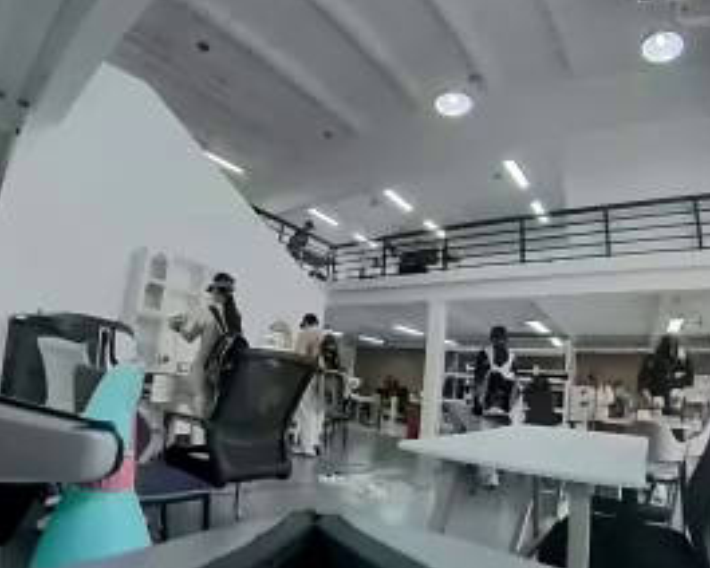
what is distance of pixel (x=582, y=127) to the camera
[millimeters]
Looks like 5762 mm.
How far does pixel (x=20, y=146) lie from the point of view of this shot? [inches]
It's about 82.4 in away.
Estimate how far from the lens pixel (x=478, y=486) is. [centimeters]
Its depth is about 342.6 cm.
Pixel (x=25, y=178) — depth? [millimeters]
Approximately 2148 mm.
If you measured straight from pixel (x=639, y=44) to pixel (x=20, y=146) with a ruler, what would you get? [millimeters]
~7062 mm
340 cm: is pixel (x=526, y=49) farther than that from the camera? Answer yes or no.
Yes.
